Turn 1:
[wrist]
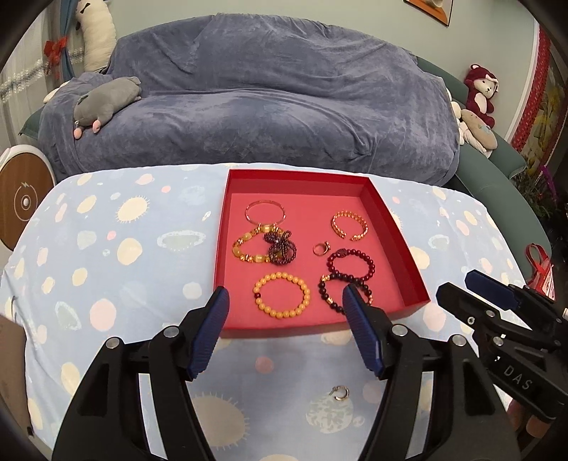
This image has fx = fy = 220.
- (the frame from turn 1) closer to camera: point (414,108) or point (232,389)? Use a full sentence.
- Looking at point (414,108) and point (232,389), the camera sits closer to point (232,389).
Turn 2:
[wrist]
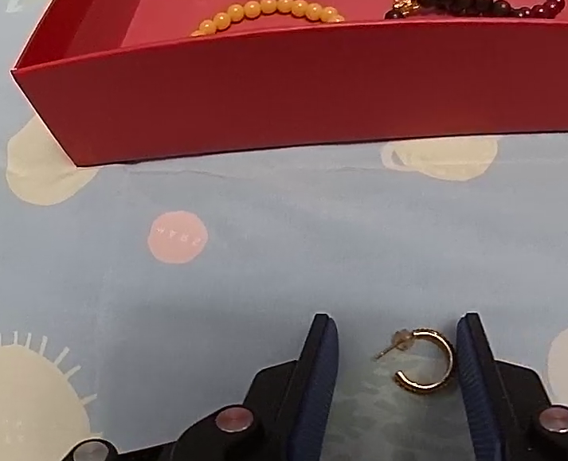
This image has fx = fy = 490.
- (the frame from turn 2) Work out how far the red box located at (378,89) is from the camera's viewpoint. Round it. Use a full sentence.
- Relative to the camera, the red box located at (378,89) sits at a depth of 13 cm.
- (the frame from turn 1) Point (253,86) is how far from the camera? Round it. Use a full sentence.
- From the lens, point (253,86) is about 95 cm away.
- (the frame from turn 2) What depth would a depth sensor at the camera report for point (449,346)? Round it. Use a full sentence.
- Point (449,346) is at a depth of 12 cm.
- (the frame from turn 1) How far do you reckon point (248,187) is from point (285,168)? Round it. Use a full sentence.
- Measured point to point, point (248,187) and point (285,168) are 11 cm apart.
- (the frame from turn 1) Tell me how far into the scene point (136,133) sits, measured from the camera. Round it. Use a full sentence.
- The estimated depth of point (136,133) from the camera is 66 cm.
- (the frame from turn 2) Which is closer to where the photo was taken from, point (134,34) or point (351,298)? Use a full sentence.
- For point (134,34) versus point (351,298), closer to the camera is point (351,298).
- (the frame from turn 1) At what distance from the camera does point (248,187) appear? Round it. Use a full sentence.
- The depth of point (248,187) is 36 cm.
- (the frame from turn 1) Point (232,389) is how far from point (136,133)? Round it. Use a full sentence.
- Point (232,389) lies at a distance from point (136,133) of about 91 cm.
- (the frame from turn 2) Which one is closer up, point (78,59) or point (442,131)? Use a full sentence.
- Between point (78,59) and point (442,131), the lens is nearest to point (78,59).
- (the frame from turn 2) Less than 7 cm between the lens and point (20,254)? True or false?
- False
